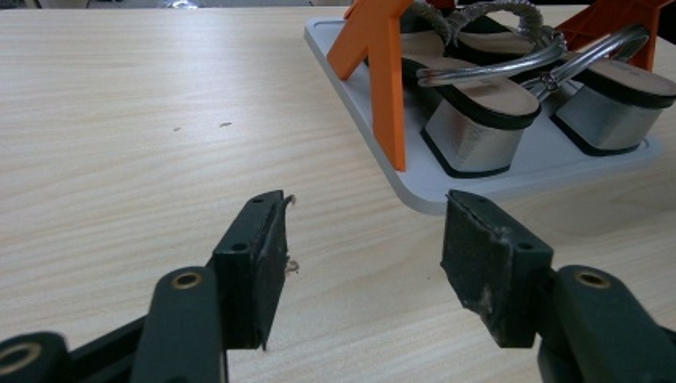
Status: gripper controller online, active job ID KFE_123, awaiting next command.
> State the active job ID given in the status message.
The active job ID is KFE_123.
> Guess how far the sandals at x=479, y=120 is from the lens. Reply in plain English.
Somewhere near 0.203 m.
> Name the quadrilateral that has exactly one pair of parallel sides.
A trapezoid (trapezium in British English)
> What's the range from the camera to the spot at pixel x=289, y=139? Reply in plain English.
It's roughly 0.248 m from the lens.
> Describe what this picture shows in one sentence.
An open black gripper is above a light wood-grain table, with a pair of silver block-heeled sandals on a grey tray with orange supports beyond it.
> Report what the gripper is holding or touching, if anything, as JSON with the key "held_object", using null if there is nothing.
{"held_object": null}
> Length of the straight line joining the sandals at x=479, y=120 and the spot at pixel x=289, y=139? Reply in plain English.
roughly 0.126 m
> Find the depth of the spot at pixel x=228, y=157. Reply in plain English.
Roughly 0.229 m from the viewpoint.
